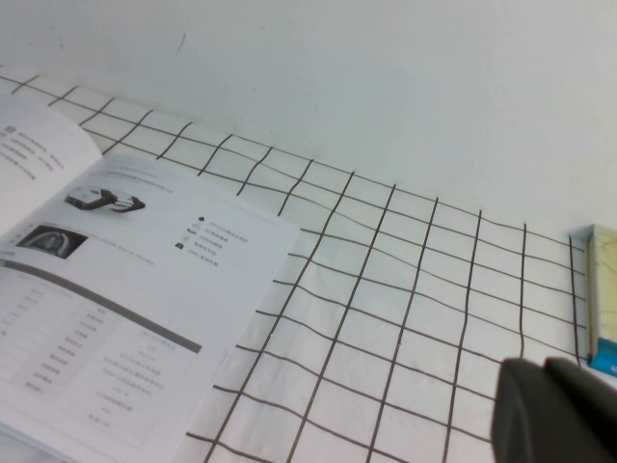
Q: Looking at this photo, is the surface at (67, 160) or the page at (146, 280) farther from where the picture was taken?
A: surface at (67, 160)
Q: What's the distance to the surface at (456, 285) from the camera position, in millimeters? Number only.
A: 537
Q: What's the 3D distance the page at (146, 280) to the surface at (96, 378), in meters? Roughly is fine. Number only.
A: 0.10
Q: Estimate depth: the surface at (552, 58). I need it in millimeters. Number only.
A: 511
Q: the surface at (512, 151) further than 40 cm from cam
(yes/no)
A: yes
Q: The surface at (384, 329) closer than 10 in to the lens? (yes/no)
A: no
